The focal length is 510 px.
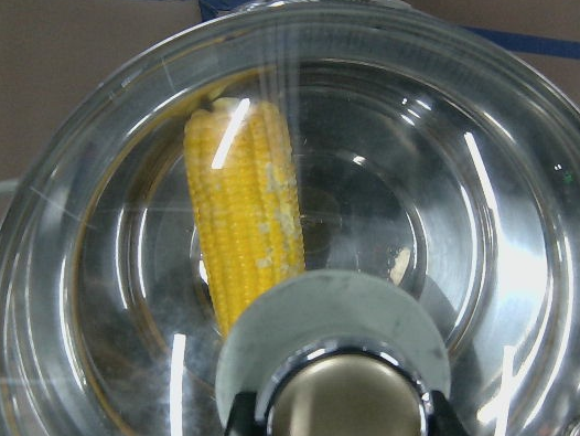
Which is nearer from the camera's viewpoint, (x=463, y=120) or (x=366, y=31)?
(x=366, y=31)

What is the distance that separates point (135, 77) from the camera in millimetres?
186

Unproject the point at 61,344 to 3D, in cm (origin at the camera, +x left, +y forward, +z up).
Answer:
(9.3, 20.9, -5.2)

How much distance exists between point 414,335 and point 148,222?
0.468 ft

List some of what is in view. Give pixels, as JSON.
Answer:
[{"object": "glass", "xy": [245, 212]}]

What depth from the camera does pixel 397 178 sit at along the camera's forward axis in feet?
0.887

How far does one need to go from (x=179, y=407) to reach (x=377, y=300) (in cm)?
13.7

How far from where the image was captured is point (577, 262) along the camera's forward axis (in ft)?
0.689

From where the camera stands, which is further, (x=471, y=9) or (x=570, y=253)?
(x=471, y=9)

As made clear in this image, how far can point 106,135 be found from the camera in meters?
0.193

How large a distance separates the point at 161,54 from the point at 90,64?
0.472 ft

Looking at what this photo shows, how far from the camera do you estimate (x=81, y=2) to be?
30.0 centimetres

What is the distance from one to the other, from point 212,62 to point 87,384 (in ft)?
0.469

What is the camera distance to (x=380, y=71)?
0.675 feet

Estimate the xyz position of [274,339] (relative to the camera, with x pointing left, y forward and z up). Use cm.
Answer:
(0.5, 15.9, -3.8)

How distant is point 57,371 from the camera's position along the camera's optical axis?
20.7 cm

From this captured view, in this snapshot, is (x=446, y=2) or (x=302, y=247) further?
(x=446, y=2)

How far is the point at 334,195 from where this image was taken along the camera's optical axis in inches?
11.25
